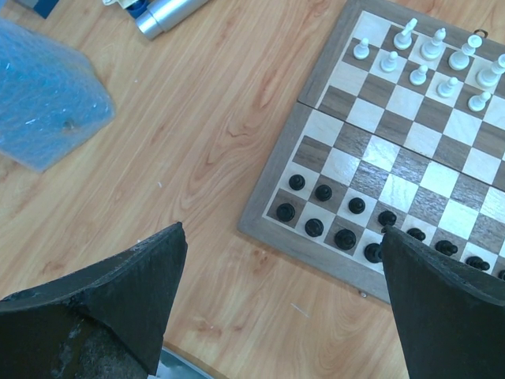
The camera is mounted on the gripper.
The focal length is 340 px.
<question>whats the distance gripper tips -> the board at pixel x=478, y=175
A rough figure will do.</question>
<answer>10 in</answer>
